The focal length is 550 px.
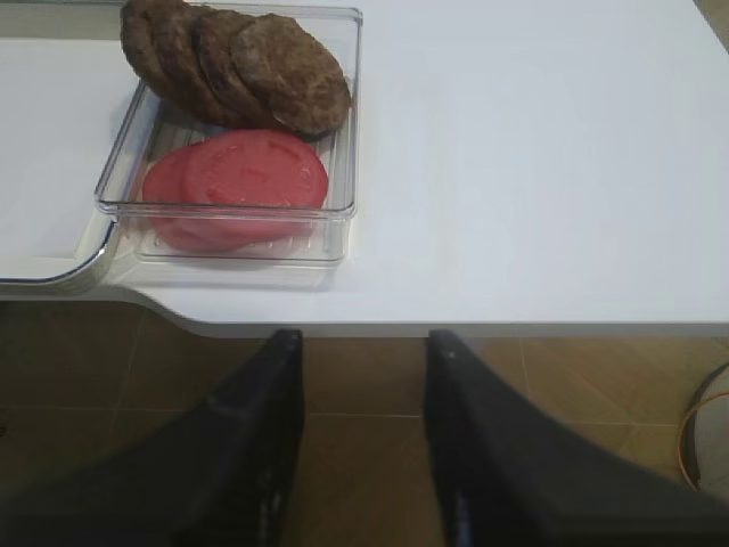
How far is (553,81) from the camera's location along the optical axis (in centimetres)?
43.9

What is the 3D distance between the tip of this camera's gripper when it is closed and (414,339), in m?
0.209

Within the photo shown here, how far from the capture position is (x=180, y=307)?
1.004 ft

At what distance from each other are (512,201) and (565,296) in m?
0.076

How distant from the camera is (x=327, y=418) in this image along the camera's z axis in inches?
43.20

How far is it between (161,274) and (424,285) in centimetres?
15.1

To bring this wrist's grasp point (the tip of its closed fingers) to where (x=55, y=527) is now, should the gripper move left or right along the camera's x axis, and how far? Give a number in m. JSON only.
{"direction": "left", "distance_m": 0.027}

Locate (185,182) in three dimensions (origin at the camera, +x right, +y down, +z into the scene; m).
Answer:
(-0.105, -0.042, 0.320)

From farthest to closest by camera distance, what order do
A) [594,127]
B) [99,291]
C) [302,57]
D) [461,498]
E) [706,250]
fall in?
[594,127] > [302,57] > [706,250] > [99,291] > [461,498]

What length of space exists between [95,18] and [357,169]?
0.266 meters

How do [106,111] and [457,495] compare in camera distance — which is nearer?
[457,495]

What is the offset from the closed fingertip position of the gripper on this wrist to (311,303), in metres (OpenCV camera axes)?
(-0.031, 0.001, 0.190)

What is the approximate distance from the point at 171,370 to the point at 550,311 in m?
0.987

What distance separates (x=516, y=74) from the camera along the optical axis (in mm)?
443

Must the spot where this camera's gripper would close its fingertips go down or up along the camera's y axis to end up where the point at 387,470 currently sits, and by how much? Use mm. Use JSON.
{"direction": "down", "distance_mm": 374}

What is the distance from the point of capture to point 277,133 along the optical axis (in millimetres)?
350

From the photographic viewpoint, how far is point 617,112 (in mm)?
421

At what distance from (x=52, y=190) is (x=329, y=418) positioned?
0.841 m

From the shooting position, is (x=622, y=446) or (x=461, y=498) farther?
(x=622, y=446)

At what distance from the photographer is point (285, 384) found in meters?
0.098

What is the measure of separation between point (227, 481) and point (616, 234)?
0.337 m

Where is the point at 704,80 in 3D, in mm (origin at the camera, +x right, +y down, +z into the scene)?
(269, -140, 447)

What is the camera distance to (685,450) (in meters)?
1.104

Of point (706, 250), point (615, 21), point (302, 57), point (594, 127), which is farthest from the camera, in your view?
point (615, 21)

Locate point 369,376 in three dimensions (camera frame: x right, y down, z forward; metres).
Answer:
(0.004, 0.249, 1.150)

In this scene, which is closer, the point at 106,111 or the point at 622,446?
the point at 106,111

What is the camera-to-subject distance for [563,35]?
1.564 ft
